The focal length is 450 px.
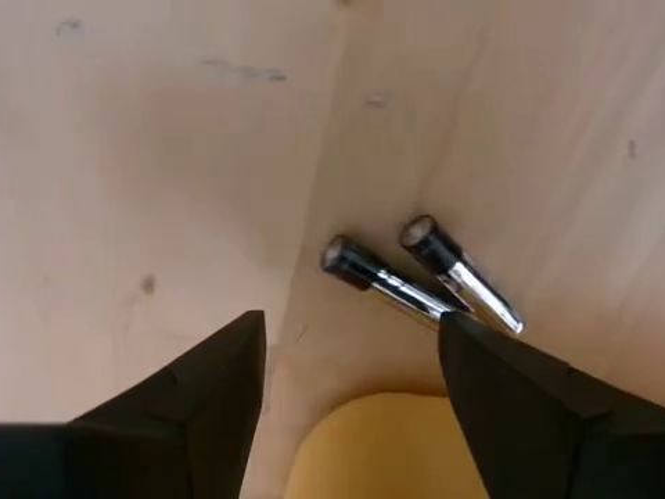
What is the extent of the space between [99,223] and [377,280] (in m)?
0.068

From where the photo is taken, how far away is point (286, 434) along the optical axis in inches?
5.79

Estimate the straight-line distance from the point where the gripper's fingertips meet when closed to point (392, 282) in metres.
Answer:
0.014

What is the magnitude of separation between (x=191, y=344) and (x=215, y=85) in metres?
0.071

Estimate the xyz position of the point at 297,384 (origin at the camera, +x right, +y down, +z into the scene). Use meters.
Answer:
(-0.011, 0.041, 0.136)

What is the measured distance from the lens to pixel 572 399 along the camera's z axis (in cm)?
6.4

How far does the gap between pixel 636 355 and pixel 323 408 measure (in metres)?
0.097

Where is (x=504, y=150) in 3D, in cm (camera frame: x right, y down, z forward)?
(3.9, -2.2, 10.2)

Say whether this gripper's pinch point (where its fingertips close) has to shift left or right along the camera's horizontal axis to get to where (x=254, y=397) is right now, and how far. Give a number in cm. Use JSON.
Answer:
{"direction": "left", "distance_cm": 2.3}

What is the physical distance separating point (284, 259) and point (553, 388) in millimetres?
67

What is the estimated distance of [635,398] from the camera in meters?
0.065

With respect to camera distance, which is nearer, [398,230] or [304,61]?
[304,61]

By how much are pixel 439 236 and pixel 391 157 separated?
0.074 feet

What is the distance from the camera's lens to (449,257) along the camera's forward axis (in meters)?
0.110

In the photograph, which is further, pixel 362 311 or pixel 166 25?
pixel 362 311

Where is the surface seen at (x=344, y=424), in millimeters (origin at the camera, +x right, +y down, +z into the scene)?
(3, 50, 128)

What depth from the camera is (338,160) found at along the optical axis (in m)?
0.101

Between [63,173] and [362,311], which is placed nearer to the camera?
[63,173]

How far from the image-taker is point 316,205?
10.6 centimetres

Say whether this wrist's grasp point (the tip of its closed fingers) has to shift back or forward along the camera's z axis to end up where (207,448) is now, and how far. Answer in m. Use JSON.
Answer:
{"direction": "back", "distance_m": 0.046}

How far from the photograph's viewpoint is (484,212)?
0.360 ft

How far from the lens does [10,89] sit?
89 mm

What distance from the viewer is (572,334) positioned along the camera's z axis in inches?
5.18

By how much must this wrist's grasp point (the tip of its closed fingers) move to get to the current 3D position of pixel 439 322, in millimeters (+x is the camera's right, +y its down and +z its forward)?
(21, -1, 8)

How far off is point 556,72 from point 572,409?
0.225ft
